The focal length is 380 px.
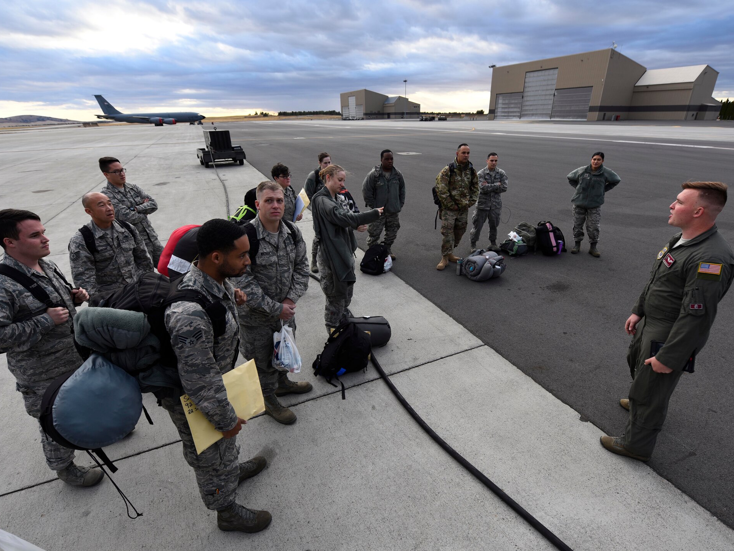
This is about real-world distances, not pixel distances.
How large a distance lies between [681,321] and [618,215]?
8.31 m

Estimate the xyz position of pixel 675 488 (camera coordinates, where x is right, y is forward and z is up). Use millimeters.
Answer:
(2254, 2798, -1553)

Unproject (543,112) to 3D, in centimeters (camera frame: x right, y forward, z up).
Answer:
(2673, 5772, 2461)

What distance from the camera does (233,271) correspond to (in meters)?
2.18

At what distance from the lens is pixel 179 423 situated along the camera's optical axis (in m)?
2.34

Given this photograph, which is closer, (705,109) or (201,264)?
(201,264)

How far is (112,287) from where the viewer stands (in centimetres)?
385

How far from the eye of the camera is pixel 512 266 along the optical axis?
272 inches

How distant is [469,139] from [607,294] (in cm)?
2600

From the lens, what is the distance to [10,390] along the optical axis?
396cm

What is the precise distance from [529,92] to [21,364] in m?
68.8

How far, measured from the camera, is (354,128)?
48.4m

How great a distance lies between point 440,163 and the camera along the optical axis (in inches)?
699

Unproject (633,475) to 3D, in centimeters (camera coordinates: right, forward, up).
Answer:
(202, 290, -152)

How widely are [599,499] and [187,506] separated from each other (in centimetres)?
296

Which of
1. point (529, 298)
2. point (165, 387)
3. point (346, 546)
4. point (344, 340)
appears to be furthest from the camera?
point (529, 298)

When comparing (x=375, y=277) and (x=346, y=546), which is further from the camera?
(x=375, y=277)

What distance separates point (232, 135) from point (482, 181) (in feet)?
137

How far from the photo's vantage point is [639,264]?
22.0 feet

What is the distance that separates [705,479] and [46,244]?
5125mm

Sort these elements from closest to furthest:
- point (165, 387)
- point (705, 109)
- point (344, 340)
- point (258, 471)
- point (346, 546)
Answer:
point (165, 387), point (346, 546), point (258, 471), point (344, 340), point (705, 109)

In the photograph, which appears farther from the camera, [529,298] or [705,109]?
[705,109]

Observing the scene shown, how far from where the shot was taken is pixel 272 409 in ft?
11.6
